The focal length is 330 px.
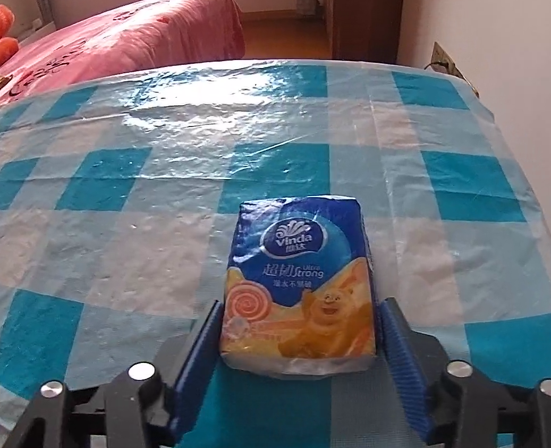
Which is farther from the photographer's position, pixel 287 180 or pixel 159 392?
pixel 287 180

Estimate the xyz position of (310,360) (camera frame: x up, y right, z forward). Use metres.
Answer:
(-0.044, 0.011, 0.099)

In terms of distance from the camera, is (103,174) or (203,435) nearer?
(203,435)

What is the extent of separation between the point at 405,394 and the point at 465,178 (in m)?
0.14

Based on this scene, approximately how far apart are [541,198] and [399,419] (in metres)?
0.53

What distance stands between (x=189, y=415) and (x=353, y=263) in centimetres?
7.6

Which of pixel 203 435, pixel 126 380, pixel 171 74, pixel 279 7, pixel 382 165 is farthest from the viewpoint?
pixel 279 7

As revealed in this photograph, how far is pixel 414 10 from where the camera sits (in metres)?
0.99

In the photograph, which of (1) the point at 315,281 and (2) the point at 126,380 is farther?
(1) the point at 315,281

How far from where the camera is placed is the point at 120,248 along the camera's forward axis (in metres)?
0.15

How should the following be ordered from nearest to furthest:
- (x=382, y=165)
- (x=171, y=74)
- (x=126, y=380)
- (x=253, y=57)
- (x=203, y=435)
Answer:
(x=126, y=380) < (x=203, y=435) < (x=382, y=165) < (x=171, y=74) < (x=253, y=57)

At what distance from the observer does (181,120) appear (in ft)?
0.72

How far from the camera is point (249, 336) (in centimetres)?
10.5

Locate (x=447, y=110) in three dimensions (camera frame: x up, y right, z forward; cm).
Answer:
(8.7, 12.9, 21.3)

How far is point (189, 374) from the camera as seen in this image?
78 mm

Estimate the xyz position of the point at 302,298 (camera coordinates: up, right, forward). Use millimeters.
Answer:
(-25, 9, 110)

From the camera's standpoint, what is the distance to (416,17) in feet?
3.19

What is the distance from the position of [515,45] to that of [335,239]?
2.092 feet

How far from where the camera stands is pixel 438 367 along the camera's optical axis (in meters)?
0.07

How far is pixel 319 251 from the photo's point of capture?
0.395ft

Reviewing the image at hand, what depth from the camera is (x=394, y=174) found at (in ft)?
0.56

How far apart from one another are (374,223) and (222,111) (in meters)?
0.14

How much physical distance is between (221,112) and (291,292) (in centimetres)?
15.5
